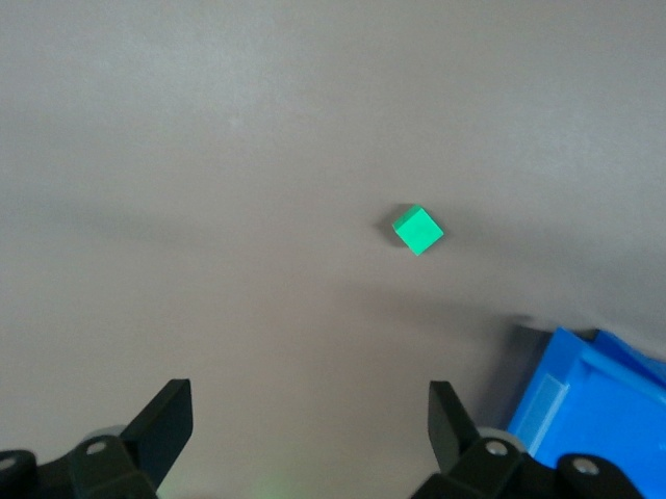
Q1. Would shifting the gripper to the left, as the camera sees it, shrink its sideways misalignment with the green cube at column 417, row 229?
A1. no

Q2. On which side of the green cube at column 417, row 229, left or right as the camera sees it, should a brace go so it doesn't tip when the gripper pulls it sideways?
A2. left

